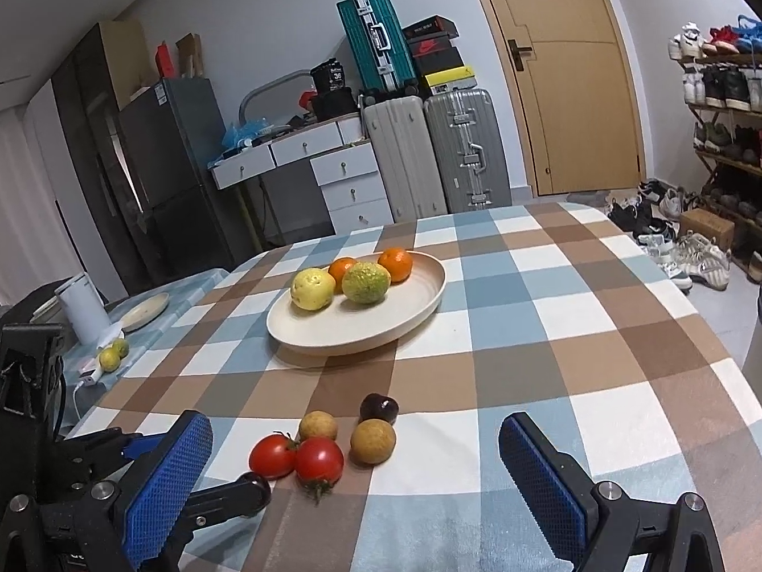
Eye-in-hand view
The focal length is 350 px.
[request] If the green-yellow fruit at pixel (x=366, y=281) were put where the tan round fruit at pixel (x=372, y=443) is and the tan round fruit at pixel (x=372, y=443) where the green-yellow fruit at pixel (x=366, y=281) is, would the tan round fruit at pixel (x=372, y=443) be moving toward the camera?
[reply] no
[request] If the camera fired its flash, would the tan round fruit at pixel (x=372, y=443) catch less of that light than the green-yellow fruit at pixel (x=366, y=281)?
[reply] no
